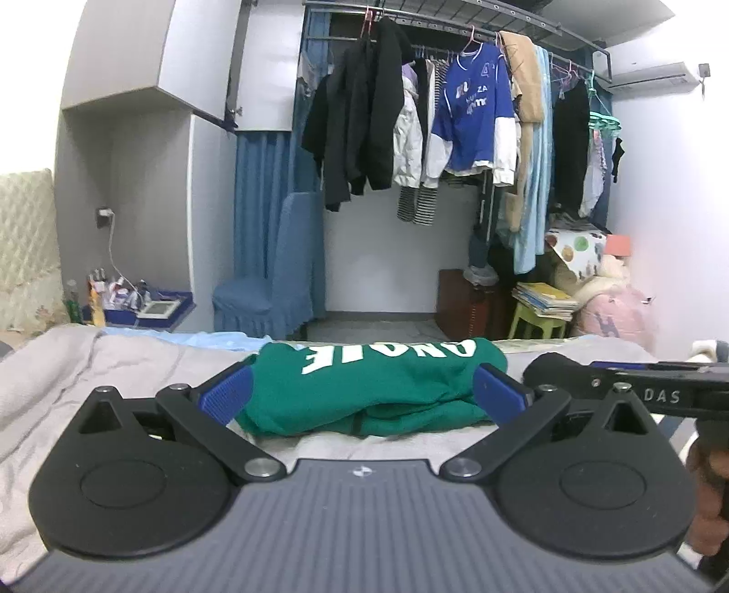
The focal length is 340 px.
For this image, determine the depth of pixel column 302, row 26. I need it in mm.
I'd estimate 1783 mm.

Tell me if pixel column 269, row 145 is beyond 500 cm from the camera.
no

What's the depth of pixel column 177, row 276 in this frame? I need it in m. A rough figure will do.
Its depth is about 1.39 m.

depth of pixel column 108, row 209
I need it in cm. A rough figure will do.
It's roughly 121 cm from the lens.

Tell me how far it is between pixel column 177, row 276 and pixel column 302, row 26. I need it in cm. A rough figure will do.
Straight line: 182 cm.

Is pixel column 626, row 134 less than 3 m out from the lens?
yes

